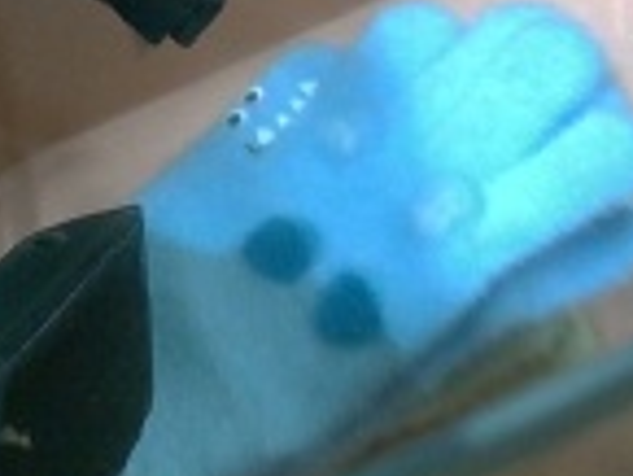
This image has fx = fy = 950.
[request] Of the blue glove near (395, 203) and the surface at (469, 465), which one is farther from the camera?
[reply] The blue glove near (395, 203)
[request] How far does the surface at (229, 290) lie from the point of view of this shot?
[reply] About 18.4 centimeters
